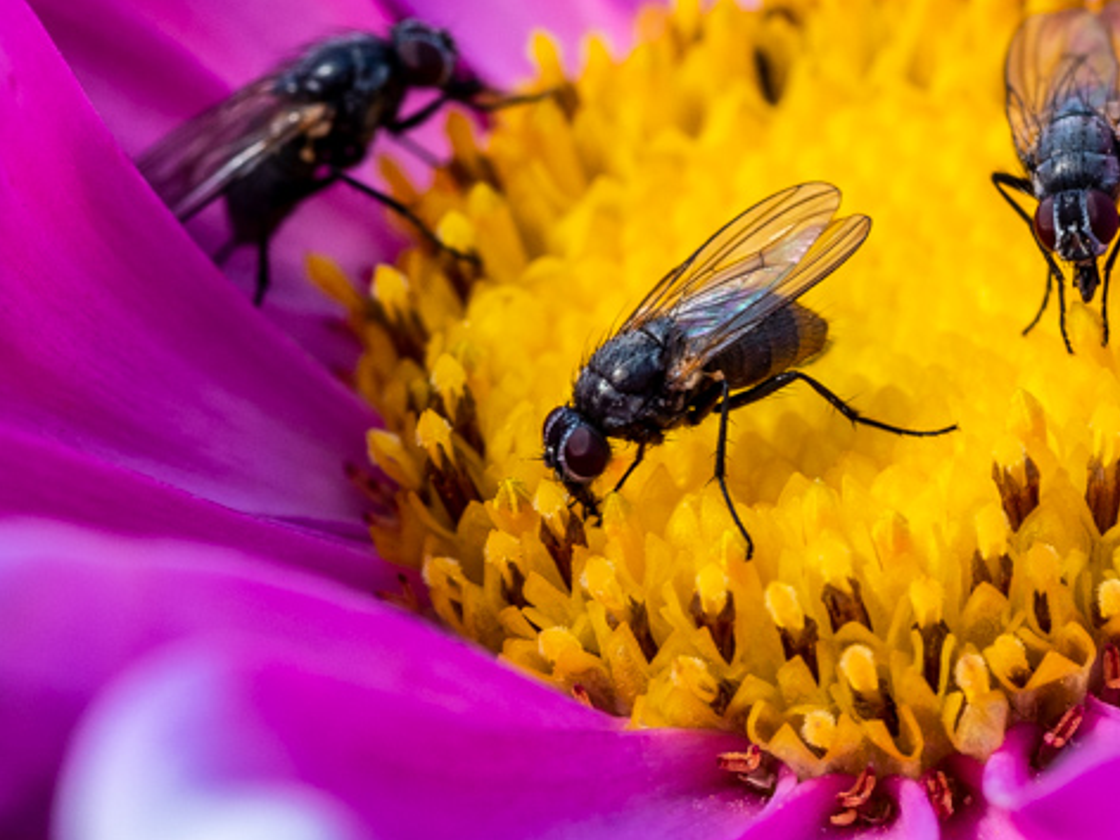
The pink petal @ 359,829 sits 0.06 meters from the camera.
